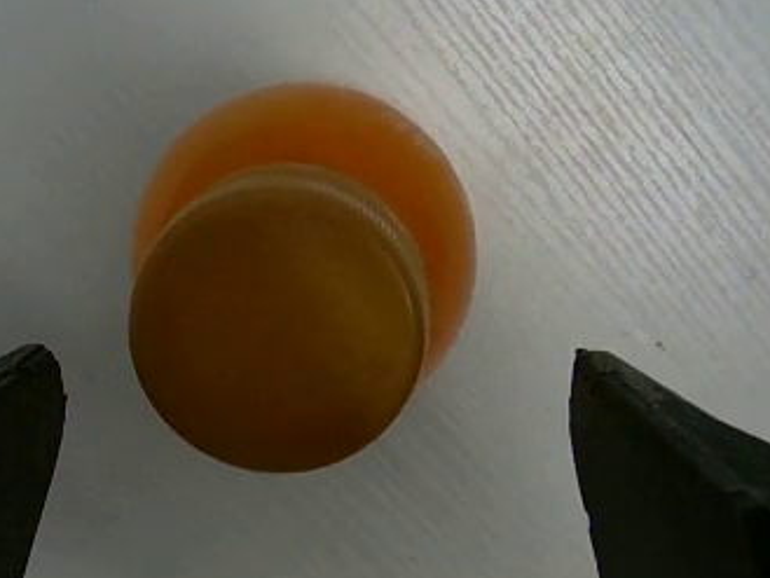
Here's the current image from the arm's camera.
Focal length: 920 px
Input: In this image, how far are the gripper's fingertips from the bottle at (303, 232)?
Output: About 4.5 cm straight-line.
